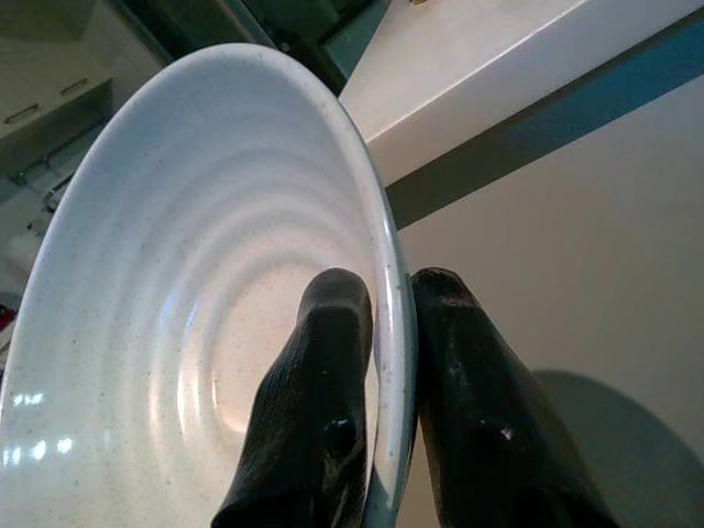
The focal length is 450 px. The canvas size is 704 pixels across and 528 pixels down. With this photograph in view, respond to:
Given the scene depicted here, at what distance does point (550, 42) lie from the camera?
0.243 metres

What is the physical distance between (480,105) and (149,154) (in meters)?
0.195

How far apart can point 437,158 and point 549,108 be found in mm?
76

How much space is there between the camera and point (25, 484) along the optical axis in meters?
0.151

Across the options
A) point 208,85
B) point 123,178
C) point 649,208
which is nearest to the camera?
point 208,85

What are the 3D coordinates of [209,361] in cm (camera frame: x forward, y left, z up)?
(16.1, 5.1, -3.7)

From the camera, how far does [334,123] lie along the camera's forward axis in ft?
0.290

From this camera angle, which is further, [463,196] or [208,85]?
[463,196]

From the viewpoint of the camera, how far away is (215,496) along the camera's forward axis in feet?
0.454

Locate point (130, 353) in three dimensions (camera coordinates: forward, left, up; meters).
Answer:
(0.170, 0.084, -0.036)

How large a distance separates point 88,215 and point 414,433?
0.154 m

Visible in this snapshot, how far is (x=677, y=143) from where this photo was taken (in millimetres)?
279

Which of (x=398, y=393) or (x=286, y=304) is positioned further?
(x=286, y=304)

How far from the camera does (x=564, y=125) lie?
283mm

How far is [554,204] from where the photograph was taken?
1.051 ft

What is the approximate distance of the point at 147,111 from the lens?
0.148 metres

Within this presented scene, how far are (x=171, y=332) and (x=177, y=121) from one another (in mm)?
76

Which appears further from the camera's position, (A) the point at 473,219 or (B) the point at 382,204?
(A) the point at 473,219

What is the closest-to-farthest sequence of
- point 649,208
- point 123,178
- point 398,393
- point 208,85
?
1. point 398,393
2. point 208,85
3. point 123,178
4. point 649,208

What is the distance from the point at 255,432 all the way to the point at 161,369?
4.69 inches

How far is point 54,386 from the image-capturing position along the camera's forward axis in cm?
16.7

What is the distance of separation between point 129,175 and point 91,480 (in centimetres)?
10.8

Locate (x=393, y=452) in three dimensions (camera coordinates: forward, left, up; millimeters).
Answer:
(67, -6, -29)
